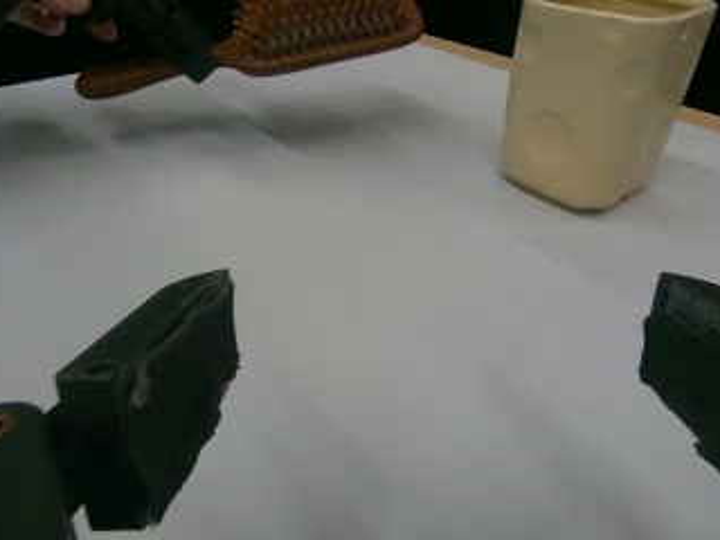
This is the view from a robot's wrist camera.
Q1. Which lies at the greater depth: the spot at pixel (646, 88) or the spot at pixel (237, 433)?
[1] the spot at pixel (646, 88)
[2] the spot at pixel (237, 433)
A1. 1

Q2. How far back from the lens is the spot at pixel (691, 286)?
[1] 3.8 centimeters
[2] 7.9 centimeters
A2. 2

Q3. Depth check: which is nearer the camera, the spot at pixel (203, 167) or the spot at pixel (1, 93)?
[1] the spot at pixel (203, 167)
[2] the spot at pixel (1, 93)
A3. 1

